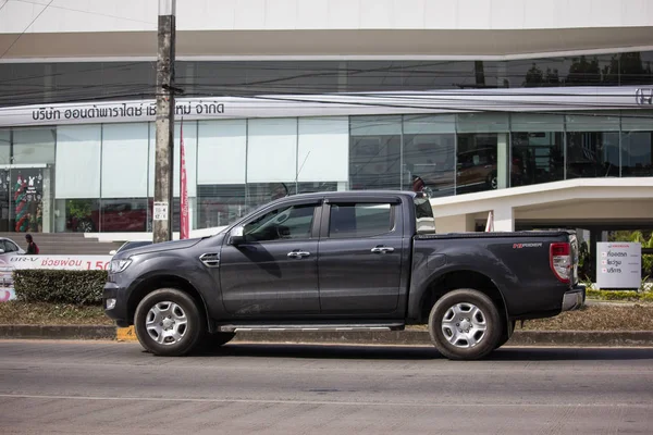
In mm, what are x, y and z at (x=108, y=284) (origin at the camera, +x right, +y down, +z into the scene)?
(-2799, 858, 11836)

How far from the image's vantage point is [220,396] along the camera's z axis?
8.46 meters

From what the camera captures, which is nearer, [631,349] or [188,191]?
[631,349]

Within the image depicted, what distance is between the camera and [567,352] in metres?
11.9

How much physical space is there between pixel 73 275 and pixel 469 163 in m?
19.5

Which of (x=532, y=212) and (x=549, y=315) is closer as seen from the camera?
(x=549, y=315)

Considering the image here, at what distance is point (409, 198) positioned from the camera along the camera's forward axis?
11219 mm

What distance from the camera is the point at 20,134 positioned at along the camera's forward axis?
36.1 metres

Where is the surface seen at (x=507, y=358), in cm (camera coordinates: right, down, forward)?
(220, 171, 1120)

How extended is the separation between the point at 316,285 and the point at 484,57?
79.4ft

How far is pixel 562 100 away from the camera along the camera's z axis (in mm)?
32250

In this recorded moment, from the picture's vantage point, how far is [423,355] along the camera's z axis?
11.7 m

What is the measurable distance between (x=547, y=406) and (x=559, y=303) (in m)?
2.91

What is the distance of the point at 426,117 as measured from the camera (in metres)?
33.0

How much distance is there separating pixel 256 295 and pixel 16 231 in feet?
89.0

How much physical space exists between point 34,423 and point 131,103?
28022mm

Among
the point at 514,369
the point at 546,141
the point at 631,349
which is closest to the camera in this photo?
the point at 514,369

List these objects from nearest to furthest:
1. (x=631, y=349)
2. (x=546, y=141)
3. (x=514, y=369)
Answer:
1. (x=514, y=369)
2. (x=631, y=349)
3. (x=546, y=141)

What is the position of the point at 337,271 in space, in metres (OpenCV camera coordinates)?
(0.14, 0.64, 10.91)

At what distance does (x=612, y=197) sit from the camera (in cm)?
3216

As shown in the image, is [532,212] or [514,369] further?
[532,212]

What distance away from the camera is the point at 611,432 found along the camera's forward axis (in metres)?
6.73

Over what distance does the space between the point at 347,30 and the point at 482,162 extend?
264 inches
